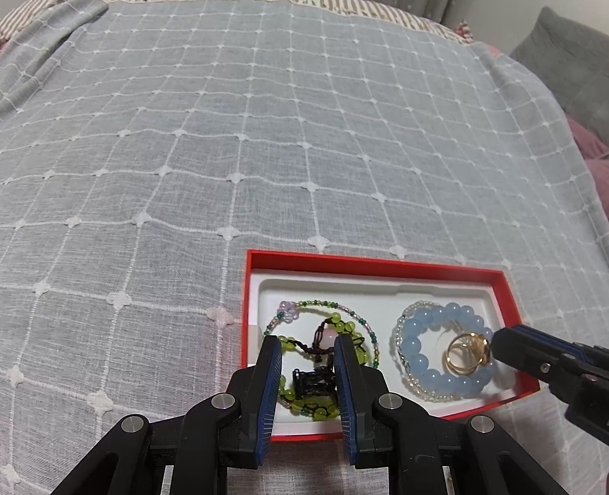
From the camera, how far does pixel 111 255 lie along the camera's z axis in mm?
193

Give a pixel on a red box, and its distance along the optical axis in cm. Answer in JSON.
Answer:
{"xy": [376, 264], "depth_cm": 16.6}

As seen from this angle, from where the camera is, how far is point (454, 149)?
0.443 metres

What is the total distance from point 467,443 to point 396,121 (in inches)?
19.29

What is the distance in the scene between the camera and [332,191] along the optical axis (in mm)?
286

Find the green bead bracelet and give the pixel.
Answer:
[343, 325]

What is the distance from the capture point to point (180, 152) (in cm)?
28.2

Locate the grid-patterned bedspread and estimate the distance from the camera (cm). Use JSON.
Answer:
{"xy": [229, 152], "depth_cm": 29.6}

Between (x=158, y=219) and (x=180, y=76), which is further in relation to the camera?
(x=180, y=76)

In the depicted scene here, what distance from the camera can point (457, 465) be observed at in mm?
57

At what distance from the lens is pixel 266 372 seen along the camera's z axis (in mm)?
93

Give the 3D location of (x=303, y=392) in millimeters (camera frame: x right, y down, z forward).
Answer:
(-1, 64, 122)

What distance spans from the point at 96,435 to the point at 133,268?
0.119m

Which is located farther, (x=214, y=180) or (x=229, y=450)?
(x=214, y=180)

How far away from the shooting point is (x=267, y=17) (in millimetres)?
543

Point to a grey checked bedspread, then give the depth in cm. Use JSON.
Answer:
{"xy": [229, 130], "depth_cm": 32.3}

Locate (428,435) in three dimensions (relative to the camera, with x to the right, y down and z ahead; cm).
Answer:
(3.2, 4.8, 6.1)

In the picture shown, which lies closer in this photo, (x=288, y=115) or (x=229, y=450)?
(x=229, y=450)

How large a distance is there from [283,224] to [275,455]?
17.1cm

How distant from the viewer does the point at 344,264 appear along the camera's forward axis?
16.3cm

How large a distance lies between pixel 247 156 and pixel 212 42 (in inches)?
16.67
